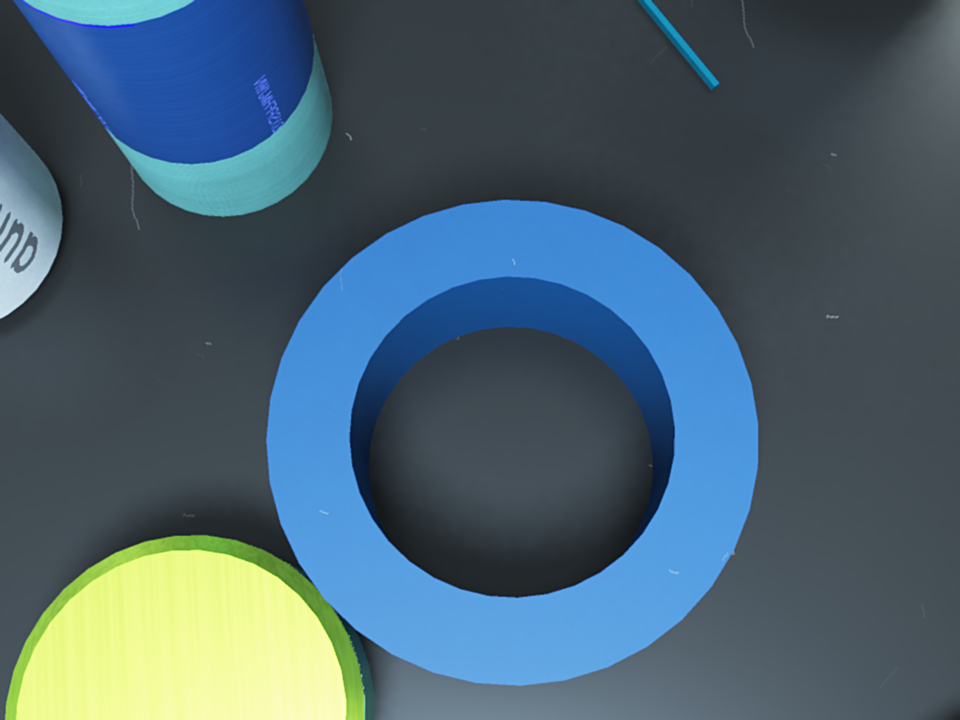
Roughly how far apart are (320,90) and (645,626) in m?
0.164

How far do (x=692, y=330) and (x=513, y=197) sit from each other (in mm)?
81

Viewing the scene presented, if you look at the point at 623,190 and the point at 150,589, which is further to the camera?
the point at 623,190

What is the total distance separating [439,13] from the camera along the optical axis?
0.396 meters

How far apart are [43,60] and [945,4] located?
0.855 ft

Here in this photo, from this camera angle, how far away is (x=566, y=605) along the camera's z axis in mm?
310

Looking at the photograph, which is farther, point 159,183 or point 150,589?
point 159,183

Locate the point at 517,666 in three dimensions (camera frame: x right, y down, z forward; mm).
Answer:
(8, 69, 307)

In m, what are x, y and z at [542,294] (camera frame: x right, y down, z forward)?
(0.016, -0.016, 0.340)

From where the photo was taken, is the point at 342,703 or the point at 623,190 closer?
the point at 342,703

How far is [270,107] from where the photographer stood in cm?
33.3

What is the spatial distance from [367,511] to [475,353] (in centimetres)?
7.3

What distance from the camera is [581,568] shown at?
1.180 ft

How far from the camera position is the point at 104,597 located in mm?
325

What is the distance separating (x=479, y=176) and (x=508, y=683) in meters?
0.147

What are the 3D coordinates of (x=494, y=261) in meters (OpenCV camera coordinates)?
(0.003, -0.024, 0.329)

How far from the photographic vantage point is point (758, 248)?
1.243 ft

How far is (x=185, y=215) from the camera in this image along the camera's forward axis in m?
0.384

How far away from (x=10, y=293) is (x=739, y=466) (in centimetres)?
19.5

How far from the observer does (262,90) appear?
323mm

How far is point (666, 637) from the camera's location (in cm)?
35.5
